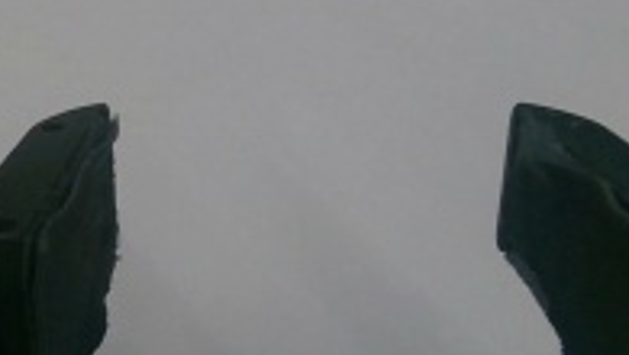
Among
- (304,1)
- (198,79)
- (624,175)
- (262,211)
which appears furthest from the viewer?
(304,1)

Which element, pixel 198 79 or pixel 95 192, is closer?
pixel 95 192

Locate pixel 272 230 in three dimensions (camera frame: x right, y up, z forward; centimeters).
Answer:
(-1.1, -1.3, 17.8)

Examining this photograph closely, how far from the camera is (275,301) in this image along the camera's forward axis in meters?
0.166

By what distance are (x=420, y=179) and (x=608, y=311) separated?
4.96 inches

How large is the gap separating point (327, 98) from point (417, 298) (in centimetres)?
6.9

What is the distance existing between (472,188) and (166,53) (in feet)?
0.326

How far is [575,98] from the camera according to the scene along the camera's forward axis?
255mm

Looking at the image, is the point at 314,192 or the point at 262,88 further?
the point at 262,88

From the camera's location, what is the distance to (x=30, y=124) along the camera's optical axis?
177mm

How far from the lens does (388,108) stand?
0.222 metres

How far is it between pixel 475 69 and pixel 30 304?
20.7cm

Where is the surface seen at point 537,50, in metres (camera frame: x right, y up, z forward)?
(0.083, 0.048, 0.269)

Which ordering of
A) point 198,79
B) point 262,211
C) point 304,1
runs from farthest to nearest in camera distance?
point 304,1
point 198,79
point 262,211

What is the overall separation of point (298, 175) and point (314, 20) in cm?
7.2

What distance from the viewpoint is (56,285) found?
0.237 ft

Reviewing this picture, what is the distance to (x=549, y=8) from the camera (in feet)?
0.961

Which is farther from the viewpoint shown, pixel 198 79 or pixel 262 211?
pixel 198 79

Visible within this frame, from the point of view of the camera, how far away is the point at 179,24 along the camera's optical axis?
0.720 feet

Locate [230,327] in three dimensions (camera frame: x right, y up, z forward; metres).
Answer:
(-0.019, -0.033, 0.158)

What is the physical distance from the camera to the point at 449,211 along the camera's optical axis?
0.660ft

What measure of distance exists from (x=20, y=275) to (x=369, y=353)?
0.110 meters

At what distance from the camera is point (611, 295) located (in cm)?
8.0
